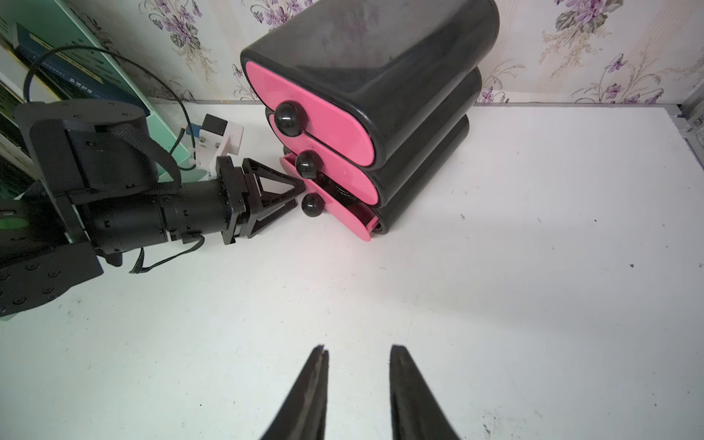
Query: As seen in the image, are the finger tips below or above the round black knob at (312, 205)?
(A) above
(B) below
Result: B
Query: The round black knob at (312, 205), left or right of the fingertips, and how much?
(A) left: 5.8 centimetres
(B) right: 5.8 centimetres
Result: A
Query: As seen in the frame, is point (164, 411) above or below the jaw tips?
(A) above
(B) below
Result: B
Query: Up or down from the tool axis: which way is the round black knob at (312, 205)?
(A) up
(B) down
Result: B
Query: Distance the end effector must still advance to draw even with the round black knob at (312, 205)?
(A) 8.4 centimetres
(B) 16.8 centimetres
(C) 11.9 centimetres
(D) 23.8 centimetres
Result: D
